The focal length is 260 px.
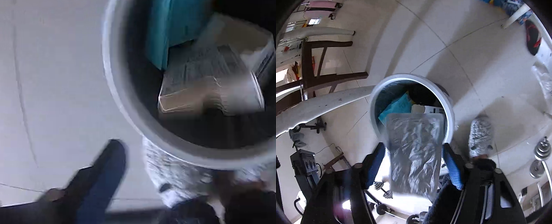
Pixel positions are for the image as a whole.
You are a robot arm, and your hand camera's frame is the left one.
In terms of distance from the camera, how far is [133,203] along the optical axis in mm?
630

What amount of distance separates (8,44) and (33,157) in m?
0.270

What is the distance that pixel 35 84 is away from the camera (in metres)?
0.524

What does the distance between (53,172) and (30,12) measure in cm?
37.0

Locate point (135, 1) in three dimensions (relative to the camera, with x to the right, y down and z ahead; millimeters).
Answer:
(-5, -93, 207)

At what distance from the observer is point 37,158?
1.971ft

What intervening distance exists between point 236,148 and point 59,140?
0.426 metres

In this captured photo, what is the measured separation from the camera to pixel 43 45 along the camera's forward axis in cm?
48.9

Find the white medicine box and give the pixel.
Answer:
(214,79)

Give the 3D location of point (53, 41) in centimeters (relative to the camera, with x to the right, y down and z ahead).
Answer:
(-17.5, -13.0, 48.4)

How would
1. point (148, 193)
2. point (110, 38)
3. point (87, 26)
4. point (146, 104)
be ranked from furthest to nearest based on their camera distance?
1. point (148, 193)
2. point (87, 26)
3. point (146, 104)
4. point (110, 38)

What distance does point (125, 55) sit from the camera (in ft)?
0.729

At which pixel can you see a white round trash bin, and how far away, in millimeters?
(229, 155), 252 millimeters

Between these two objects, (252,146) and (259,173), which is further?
(259,173)

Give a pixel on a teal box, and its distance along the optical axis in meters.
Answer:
[177, 14], 0.236 meters

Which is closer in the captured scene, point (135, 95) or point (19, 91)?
point (135, 95)

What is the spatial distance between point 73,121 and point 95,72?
0.124 meters

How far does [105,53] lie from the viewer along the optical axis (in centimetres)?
21.1

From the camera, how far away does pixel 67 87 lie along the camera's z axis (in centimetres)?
51.9

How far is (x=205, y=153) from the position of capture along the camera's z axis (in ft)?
0.826
